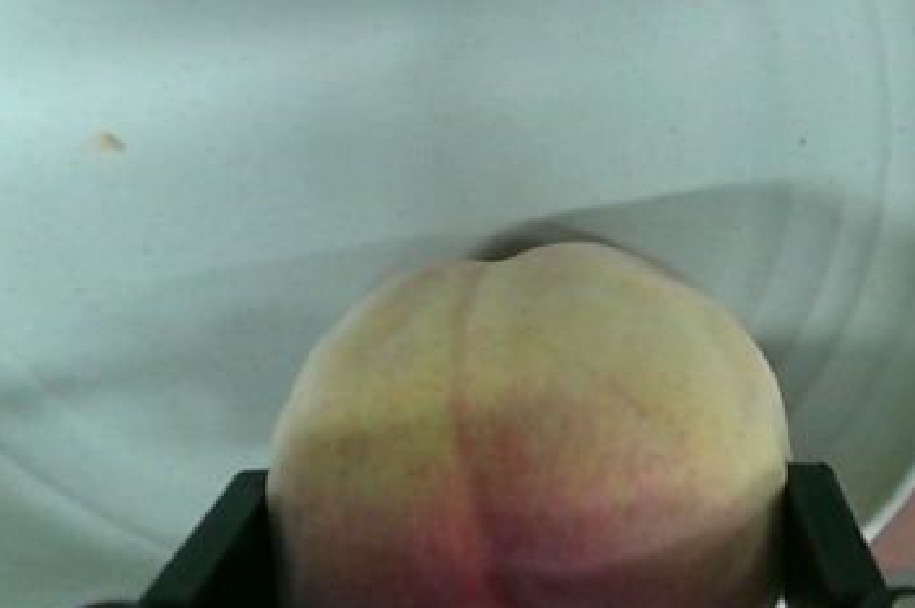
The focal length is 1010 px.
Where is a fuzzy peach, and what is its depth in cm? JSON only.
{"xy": [528, 468], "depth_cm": 12.9}
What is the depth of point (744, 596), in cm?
13.5
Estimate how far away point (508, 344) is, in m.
0.141
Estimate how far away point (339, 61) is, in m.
0.165
